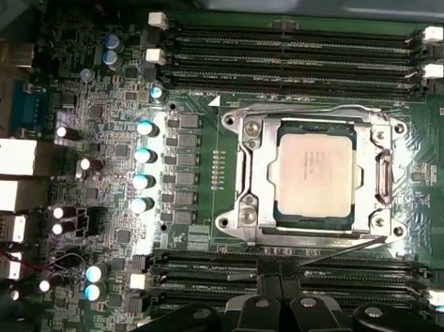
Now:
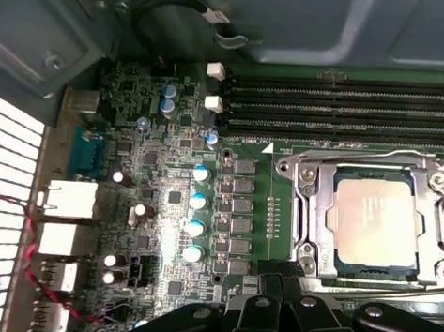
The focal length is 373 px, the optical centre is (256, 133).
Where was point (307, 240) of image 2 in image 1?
[249, 192]
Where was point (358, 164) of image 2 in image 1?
[302, 118]
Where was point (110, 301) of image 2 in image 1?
[61, 249]
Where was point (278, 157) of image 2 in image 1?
[224, 110]
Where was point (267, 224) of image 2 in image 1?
[212, 176]
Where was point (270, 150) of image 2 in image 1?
[217, 103]
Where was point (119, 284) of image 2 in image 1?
[70, 233]
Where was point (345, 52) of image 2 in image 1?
[295, 0]
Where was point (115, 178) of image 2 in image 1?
[59, 133]
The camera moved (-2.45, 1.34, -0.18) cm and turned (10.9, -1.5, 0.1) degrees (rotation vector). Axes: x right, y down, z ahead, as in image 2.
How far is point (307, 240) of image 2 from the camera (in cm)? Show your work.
In image 1: (249, 192)
Lens distortion: small
With the camera's turn undone = (249, 192) rotated by (-10.9, 1.5, -0.1) degrees = (259, 268)
Disparity in x = 259 − 307 = -48 px
Pixels from centre = 259 − 256 = 3 px
Depth = (focal length × move right − pixels from centre × move ahead) / disparity = (373 × (-2.45) − 3 × (-0.18)) / (-48) = (-913.85 − (-0.54)) / (-48) = -913.31 / (-48) = 19.0 cm
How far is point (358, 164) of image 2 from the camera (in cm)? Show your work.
In image 1: (302, 118)
Lens distortion: small
With the camera's turn undone = (302, 118) rotated by (-10.9, 1.5, -0.1) degrees = (313, 189)
Disparity in x = 313 − 358 = -45 px
Pixels from centre = 313 − 256 = 57 px
Depth = (focal length × move right − pixels from centre × move ahead) / disparity = (373 × (-2.45) − 57 × (-0.18)) / (-45) = (-913.85 − (-10.26)) / (-45) = -903.59 / (-45) = 20.1 cm
